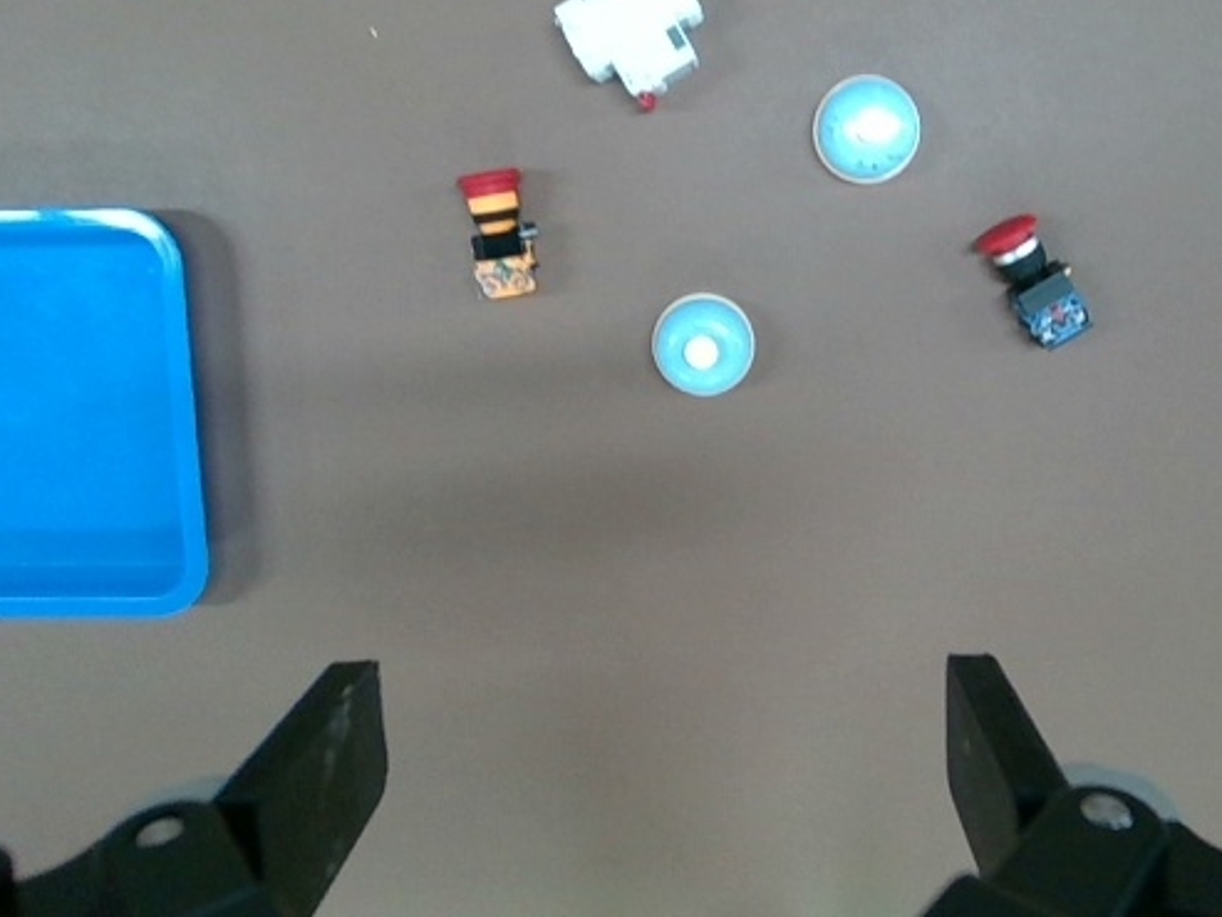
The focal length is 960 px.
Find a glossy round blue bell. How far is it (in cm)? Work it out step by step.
Pixel: (866, 117)
Opposite edges: (866, 75), (866, 184)
Size in the image = 184 − 75 = 109 px
Physical size ≈ 6.4 cm
Distance = focal length × physical size / size in the image = 960 × 6.4 / 109 = 56.4 cm
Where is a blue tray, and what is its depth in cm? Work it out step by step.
Pixel: (63, 427)
Opposite edges: (68, 211), (68, 615)
Size in the image = 615 − 211 = 404 px
Physical size ≈ 26.3 cm
Distance = focal length × physical size / size in the image = 960 × 26.3 / 404 = 62.5 cm
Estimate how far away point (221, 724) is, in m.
0.66
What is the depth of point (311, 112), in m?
0.60
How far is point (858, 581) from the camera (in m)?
0.63
